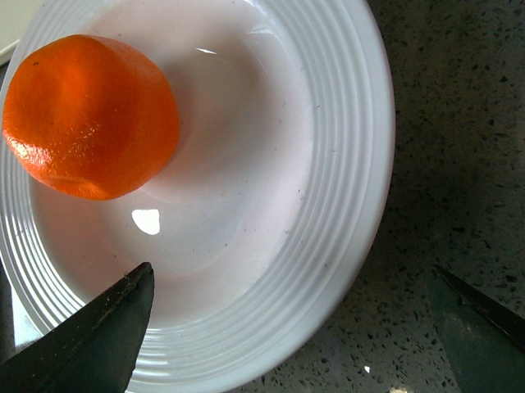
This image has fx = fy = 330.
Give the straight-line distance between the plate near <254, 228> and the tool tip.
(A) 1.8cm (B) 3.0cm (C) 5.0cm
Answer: (C) 5.0cm
